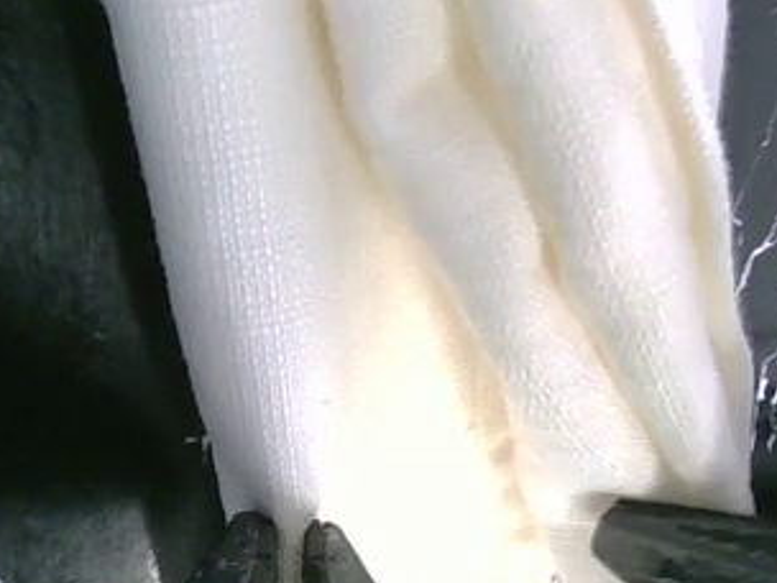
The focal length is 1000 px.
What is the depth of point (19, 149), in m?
0.116
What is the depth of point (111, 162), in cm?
12.4
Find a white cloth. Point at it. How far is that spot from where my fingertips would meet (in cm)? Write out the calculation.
Where the fingertips would meet: at (295, 545), depth ≈ 14.9 cm
White cloth: at (420, 21), depth ≈ 12.3 cm
Forward = object depth - fingertip depth = 12.3 - 14.9 = -2.6 cm
Right of the fingertips ≈ 1.6 cm
Down from the fingertips ≈ -6.8 cm
Total distance = sqrt(forward^2 + right^2 + down^2) = sqrt((-2.6)^2 + 1.6^2 + (-6.8)^2) = 7.5 cm
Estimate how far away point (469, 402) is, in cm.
15.6
